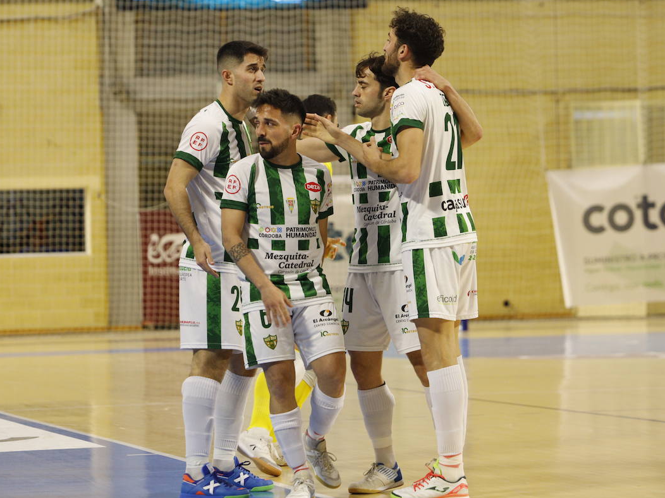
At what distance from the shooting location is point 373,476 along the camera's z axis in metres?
8.93

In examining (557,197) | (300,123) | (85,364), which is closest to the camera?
(300,123)

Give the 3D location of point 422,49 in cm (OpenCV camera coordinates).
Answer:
(38, -83, 862)

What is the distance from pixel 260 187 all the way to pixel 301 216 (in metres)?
0.21

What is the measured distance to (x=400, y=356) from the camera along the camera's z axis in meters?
23.5

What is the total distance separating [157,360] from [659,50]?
1609cm

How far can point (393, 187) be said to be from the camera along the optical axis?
9.16m

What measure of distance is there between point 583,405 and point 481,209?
843 inches

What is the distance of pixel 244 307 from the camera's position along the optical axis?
8.38 meters

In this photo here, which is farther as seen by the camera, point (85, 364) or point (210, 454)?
point (85, 364)

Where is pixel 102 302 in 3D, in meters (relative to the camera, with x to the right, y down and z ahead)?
(-3.84, 0.88, 34.41)

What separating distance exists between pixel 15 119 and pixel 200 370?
25604 mm

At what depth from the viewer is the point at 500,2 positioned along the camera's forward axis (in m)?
35.7

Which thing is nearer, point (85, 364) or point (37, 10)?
point (85, 364)

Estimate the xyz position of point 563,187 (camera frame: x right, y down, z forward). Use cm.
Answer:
(356, -94, 3187)

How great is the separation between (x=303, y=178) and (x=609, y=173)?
23.9 meters

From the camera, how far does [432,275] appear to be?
8.28 meters

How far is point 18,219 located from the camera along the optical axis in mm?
33899

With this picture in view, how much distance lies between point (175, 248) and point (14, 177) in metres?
2.91

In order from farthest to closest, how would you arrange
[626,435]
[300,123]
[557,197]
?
[557,197], [626,435], [300,123]

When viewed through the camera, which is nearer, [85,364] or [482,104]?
[85,364]

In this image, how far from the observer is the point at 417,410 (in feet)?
46.7

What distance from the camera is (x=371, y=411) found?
361 inches
